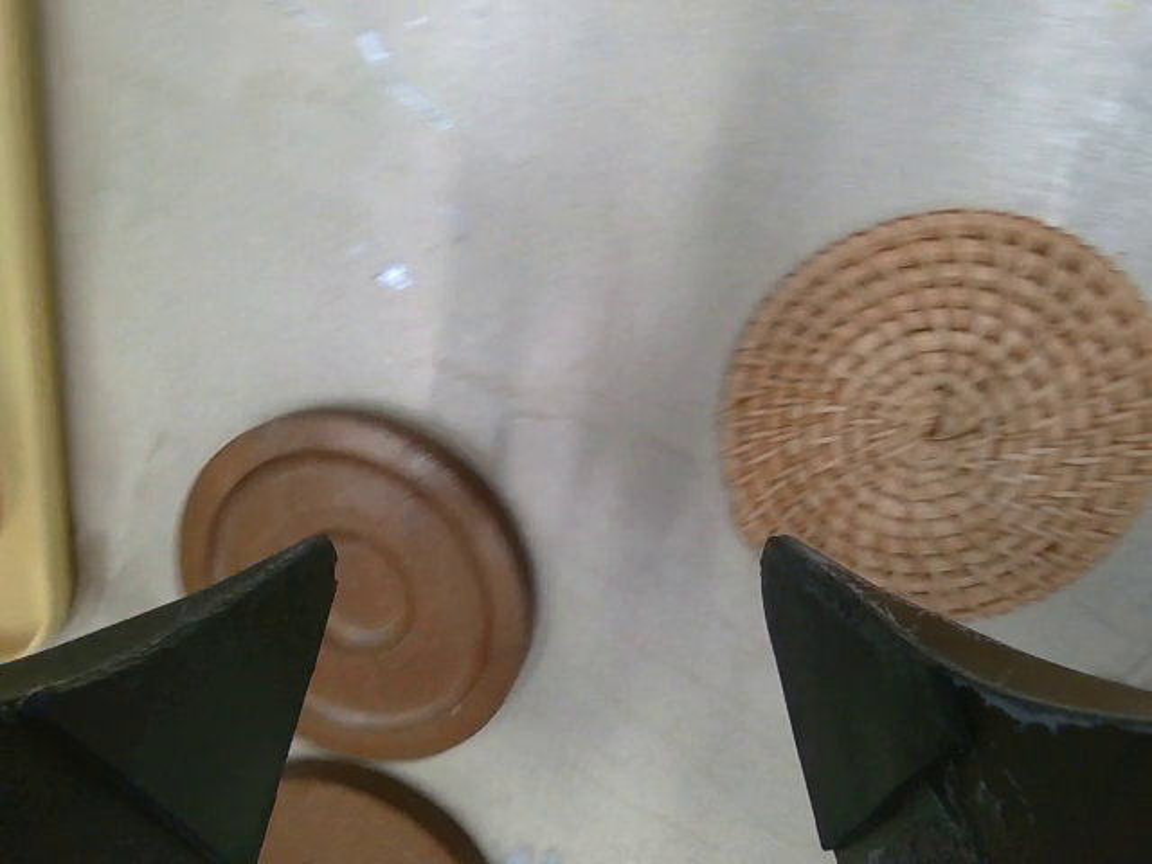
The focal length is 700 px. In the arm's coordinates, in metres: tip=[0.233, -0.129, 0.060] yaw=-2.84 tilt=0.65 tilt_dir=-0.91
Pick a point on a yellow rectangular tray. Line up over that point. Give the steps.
Yellow rectangular tray: at (33, 494)
Going straight down, the gripper lands at: (593, 496)
Gap right in the picture ≈ -0.184 m
Gap up in the picture ≈ -0.011 m
Picture right, in the arm's axes = (cos(yaw), sin(yaw)) = (cos(-2.84), sin(-2.84)) = (-0.955, -0.297)
Picture up, in the arm's axes = (-sin(yaw), cos(yaw)) = (0.297, -0.955)
Move = gap right · picture right + gap up · picture up = -0.184 · (-0.955, -0.297) + (-0.011) · (0.297, -0.955) = (0.172, 0.065) m
Goal = tip + move = (0.233, -0.129) + (0.172, 0.065) = (0.405, -0.064) m
Length of the move = √(0.172² + 0.065²) = 0.184 m
Lined up before the move (within 0.02 m)? 0.184 ≥ 0.02, so no
